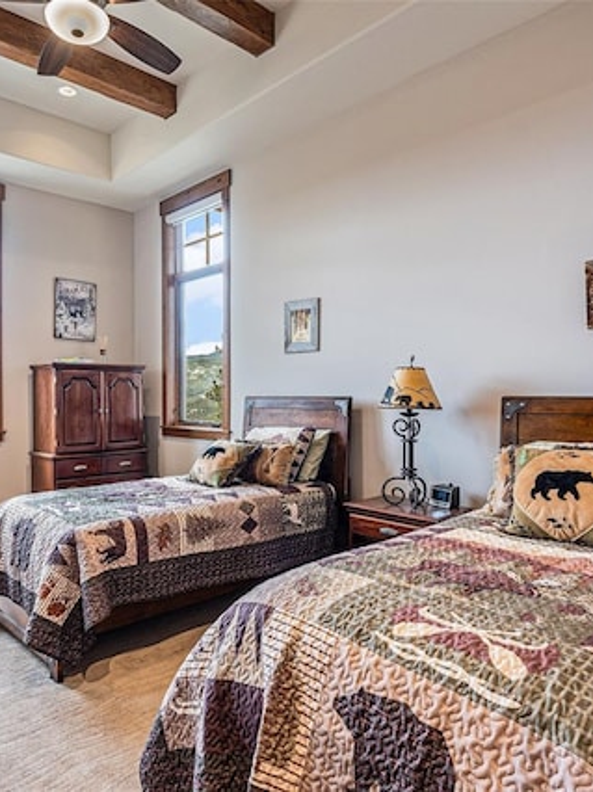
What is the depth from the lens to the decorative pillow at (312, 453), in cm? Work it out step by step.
Edge pixels: (326, 429), (304, 483)
Actual span across the view ≈ 38.7 cm
Apparent span = sqrt((326 - 304)^2 + (483 - 429)^2) = 58 px
Focal length ≈ 570 px
Distance from the camera = focal length * actual span / apparent span = 570 * 38.7 / 58 = 380.3 cm
